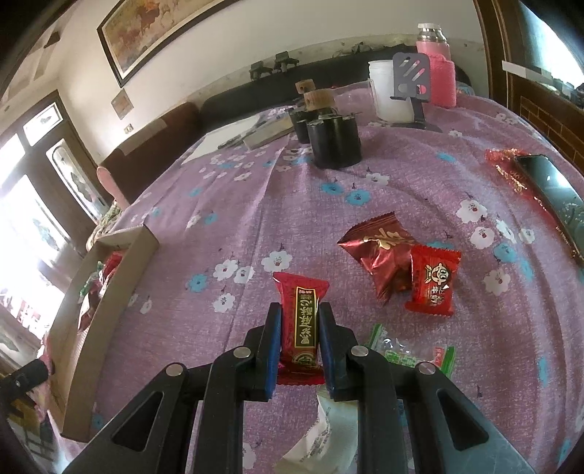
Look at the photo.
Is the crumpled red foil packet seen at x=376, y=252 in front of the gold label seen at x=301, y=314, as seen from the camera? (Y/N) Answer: N
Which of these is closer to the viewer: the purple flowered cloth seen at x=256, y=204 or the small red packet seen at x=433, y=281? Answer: small red packet
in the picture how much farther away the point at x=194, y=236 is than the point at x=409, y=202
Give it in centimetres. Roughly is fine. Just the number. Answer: 7
